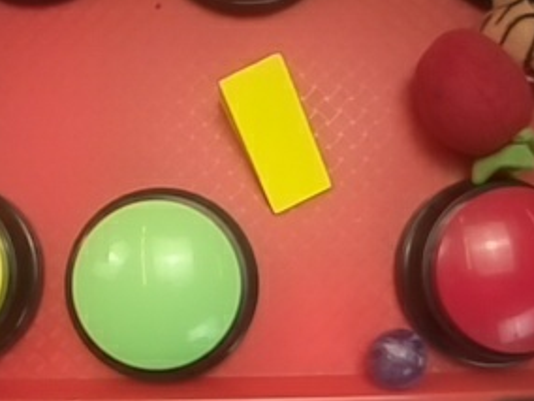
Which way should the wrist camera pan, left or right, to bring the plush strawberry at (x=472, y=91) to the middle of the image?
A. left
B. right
B
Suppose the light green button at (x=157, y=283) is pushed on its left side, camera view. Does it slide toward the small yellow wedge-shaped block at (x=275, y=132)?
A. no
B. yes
B
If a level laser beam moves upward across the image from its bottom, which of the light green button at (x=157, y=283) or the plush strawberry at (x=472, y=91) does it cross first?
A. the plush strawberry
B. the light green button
B
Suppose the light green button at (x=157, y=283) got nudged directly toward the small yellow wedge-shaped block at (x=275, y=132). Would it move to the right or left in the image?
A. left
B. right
B
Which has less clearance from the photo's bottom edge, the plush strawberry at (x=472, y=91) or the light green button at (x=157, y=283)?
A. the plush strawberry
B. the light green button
B
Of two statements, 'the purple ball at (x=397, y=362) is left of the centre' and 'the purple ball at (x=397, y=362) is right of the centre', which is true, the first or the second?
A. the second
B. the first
A
